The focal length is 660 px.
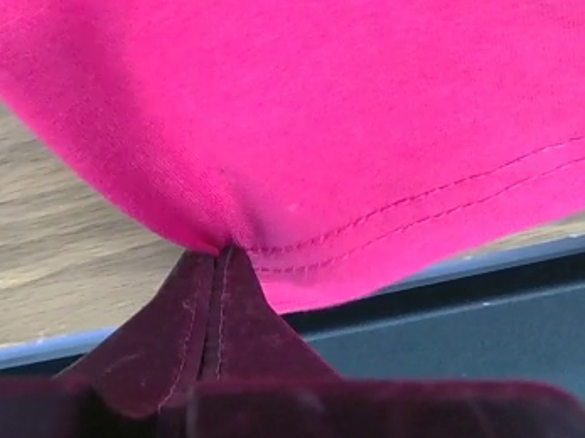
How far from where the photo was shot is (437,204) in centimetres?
13.8

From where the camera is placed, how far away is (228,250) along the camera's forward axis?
0.454ft

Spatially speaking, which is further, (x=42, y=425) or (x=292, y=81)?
(x=292, y=81)

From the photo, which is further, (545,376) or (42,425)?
(545,376)

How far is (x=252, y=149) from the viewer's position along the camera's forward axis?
0.124m

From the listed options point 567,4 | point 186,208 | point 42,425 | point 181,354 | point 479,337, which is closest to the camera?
point 42,425

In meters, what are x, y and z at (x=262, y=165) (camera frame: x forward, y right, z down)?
(0.127, -0.006, -0.010)

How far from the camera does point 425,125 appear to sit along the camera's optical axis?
125 millimetres

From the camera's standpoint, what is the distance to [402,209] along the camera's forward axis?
0.453 feet

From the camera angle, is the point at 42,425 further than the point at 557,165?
No

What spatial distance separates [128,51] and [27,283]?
0.068 metres

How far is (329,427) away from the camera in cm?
3.3

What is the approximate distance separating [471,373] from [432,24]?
120 mm

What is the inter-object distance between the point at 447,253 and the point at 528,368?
0.075 m

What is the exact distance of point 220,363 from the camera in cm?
8.4

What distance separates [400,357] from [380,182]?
7.3cm

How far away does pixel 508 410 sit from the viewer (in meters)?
0.034

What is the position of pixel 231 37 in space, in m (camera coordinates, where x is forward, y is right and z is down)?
(0.109, -0.010, -0.030)

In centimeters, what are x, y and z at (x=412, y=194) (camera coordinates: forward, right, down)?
(13.7, 2.4, -0.5)

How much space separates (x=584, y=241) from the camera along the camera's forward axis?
16.4 cm

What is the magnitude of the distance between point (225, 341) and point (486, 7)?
0.226 ft

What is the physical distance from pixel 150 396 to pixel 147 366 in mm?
13

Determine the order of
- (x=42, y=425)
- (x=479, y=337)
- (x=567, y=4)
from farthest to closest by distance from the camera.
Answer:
(x=479, y=337) → (x=567, y=4) → (x=42, y=425)
